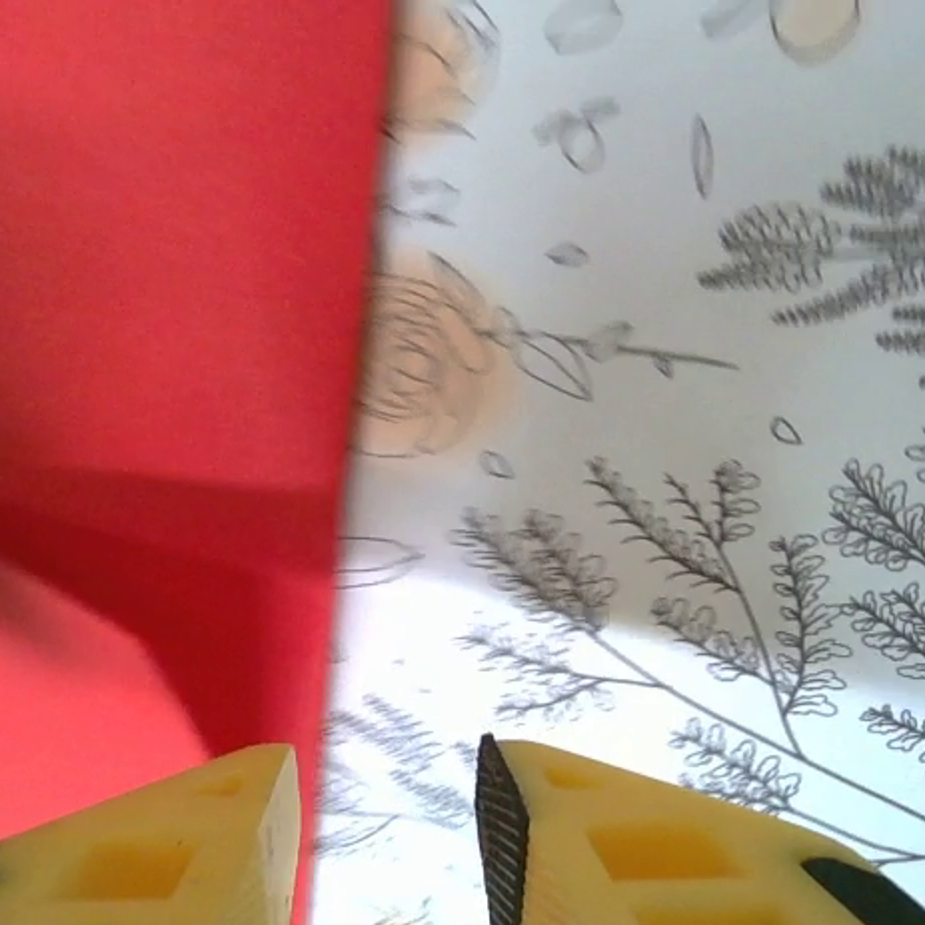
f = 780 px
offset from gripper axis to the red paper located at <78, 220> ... left by 4.7cm / up by 5.7cm
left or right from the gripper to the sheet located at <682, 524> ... right
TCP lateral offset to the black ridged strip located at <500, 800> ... right by 1.1cm
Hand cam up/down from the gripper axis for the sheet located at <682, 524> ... up
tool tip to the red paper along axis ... 5.4cm
